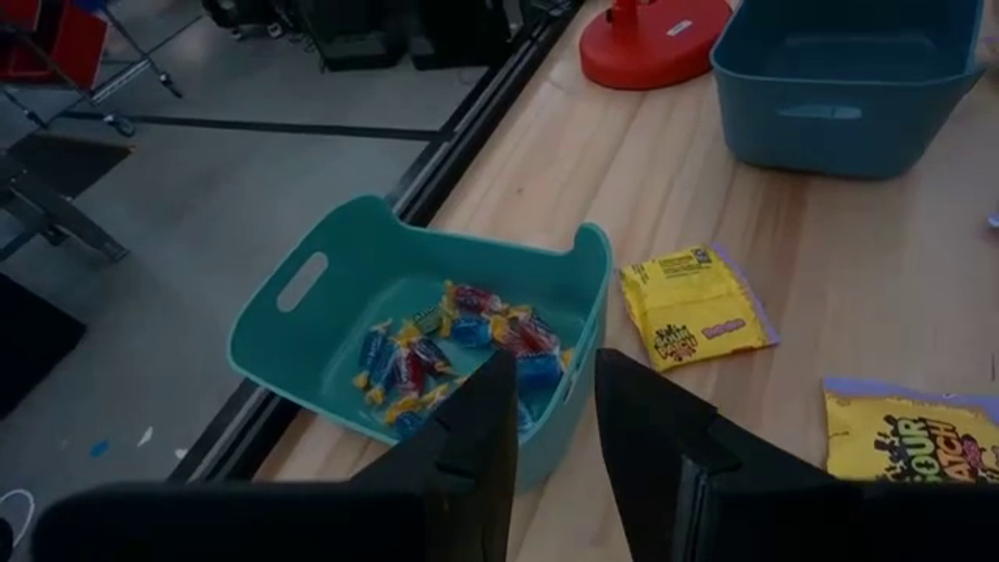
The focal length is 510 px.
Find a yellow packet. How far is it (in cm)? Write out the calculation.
Position in the image: (695, 311)
Edge pixels: (636, 323), (750, 290)
Apparent size = sqrt((750 - 636)**2 + (323 - 290)**2) = 119 px
True size ~ 7.1 cm
Distance = focal length * true size / apparent size = 510 * 7.1 / 119 = 30.4 cm
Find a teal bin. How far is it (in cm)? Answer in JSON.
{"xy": [372, 264], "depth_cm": 36.8}
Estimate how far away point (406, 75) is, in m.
2.55
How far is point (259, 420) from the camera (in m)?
0.32
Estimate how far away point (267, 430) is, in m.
0.33
